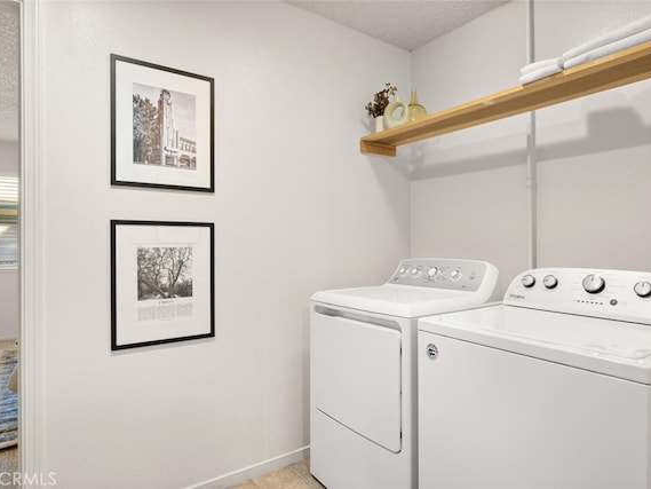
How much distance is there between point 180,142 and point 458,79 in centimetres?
158

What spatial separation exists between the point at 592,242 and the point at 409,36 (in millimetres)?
1548

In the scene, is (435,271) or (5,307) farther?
(5,307)

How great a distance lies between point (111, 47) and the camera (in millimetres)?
1688

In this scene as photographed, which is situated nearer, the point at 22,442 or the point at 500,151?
the point at 22,442

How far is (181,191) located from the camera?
184 cm

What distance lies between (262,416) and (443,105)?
200cm

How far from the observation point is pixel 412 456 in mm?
1500

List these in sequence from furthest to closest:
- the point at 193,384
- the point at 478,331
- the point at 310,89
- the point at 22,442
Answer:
the point at 310,89 → the point at 193,384 → the point at 22,442 → the point at 478,331

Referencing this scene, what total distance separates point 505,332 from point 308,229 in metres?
1.23

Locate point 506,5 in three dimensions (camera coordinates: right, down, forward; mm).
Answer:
(931, -1231, 2112)

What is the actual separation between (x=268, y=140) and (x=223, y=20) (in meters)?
0.58

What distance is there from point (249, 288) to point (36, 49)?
4.12 feet

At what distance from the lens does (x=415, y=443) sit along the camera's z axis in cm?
151

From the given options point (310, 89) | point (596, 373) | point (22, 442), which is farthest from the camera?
point (310, 89)

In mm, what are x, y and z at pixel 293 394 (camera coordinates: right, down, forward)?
(-168, 787, 2180)

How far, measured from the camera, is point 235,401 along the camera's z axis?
2.00 meters

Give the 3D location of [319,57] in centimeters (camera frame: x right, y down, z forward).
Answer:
(-3, -102, 227)

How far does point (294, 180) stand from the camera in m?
2.18

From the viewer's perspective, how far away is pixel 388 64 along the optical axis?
2.55 metres

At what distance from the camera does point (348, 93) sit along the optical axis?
2.38m

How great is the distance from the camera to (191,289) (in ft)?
6.11

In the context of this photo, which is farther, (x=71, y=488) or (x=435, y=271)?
(x=435, y=271)
